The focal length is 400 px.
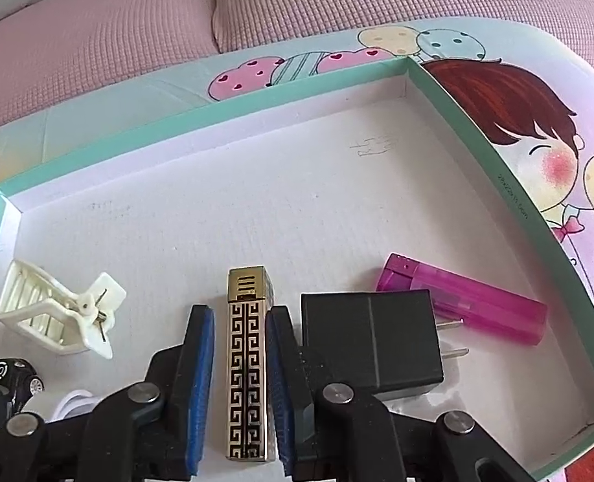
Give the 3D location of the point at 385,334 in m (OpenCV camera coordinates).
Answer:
(0.032, 0.033, 0.138)

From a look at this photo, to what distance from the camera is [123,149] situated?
0.732 ft

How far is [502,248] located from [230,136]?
0.168 m

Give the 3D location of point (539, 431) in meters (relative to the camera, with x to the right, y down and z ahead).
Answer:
(0.106, 0.081, 0.132)

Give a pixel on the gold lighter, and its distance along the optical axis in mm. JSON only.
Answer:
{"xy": [251, 378], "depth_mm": 141}

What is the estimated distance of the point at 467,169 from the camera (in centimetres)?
20.4

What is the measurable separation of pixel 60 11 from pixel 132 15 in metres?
0.185

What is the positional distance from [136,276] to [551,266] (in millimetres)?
203

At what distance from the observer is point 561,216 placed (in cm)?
18.1

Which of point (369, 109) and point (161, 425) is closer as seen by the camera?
point (161, 425)

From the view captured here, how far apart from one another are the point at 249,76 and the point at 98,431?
0.896 ft

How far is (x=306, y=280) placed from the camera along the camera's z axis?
184mm

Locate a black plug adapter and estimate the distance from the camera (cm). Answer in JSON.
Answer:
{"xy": [369, 345], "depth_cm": 13.6}

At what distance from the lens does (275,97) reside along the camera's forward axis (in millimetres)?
228

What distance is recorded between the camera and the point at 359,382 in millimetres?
129

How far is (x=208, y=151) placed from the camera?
0.239 meters

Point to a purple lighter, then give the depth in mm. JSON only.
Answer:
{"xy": [466, 300], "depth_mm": 160}

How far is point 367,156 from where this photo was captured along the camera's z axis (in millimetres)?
222

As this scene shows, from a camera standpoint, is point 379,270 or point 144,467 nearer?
point 144,467

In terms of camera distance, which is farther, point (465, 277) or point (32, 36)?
point (32, 36)
